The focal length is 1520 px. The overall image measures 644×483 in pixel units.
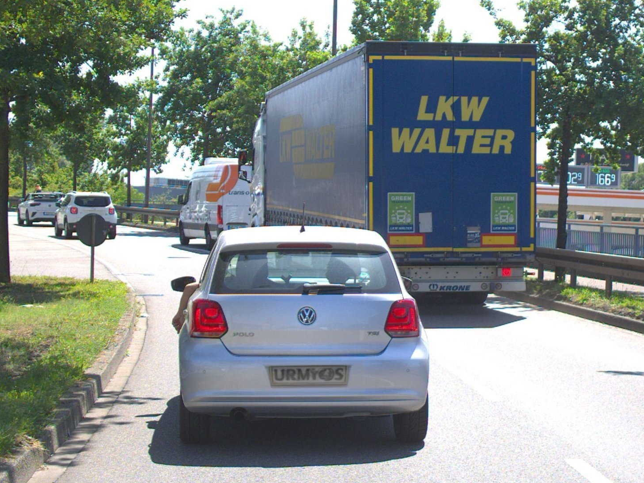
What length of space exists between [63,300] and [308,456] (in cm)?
1444

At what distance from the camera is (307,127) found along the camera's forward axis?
30228 mm

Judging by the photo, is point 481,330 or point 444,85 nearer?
point 481,330

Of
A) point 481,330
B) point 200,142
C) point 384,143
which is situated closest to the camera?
point 481,330

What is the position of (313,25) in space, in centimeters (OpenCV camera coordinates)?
(-27, -708, 5011)

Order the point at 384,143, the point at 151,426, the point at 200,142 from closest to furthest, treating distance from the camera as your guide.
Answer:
the point at 151,426, the point at 384,143, the point at 200,142

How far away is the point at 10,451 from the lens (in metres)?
8.47

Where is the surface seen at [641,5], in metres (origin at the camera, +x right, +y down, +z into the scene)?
(5.94, -4.37, 28.16)

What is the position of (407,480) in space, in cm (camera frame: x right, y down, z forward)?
(50, 138, 880)

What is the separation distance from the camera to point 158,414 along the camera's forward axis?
1169cm

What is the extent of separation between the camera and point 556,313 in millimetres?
22885

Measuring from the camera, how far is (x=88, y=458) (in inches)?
379

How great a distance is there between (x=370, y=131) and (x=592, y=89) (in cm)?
649

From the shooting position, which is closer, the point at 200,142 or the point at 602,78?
the point at 602,78

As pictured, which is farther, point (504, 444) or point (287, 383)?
point (504, 444)

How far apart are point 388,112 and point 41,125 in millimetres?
5543

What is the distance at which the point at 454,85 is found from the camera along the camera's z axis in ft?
72.3

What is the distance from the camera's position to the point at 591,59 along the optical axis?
27056 millimetres

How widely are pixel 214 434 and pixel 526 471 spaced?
2.03 meters

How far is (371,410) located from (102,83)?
61.8 feet

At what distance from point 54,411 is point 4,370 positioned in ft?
10.0

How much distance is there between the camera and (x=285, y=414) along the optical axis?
947cm

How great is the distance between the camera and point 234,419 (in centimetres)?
960
